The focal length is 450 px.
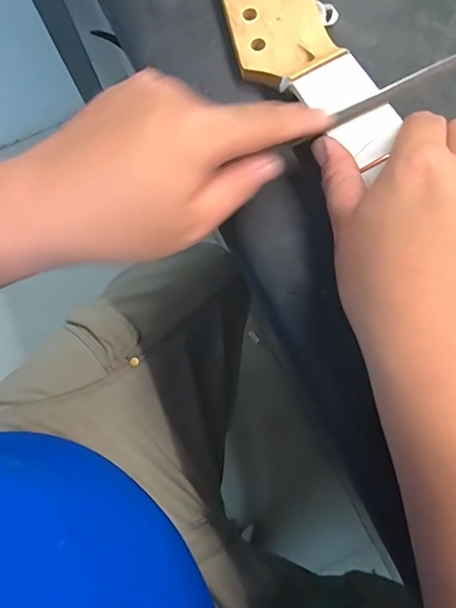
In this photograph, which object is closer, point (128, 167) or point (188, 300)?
point (128, 167)

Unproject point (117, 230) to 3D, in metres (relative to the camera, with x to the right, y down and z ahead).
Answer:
(-0.053, -0.036, 0.218)

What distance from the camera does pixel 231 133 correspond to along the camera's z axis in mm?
216

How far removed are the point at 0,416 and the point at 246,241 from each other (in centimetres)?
32.7

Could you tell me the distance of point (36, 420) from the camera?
45.2 cm

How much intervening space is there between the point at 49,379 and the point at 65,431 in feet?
0.189

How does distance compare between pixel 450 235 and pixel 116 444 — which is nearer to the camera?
pixel 450 235

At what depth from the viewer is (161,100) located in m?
0.210

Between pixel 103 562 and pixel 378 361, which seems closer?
pixel 378 361

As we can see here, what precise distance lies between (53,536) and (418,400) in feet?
0.756

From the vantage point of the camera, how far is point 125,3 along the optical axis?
1.044 feet

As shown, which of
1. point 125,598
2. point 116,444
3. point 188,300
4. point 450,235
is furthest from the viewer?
point 188,300

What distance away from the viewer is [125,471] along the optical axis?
451mm

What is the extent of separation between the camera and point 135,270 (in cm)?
54.2

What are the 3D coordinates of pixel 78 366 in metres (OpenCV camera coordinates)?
(-0.152, 0.062, 0.472)

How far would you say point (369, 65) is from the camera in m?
0.306

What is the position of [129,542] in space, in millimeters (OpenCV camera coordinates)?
(-73, 176, 355)

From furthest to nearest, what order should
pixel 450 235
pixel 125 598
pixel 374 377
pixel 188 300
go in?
1. pixel 188 300
2. pixel 125 598
3. pixel 374 377
4. pixel 450 235

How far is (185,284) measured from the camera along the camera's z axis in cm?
51.5

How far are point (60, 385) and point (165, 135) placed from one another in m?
0.335

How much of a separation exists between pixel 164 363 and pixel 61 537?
0.207m

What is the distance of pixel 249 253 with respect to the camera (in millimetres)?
289

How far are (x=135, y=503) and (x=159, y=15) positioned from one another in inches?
15.82
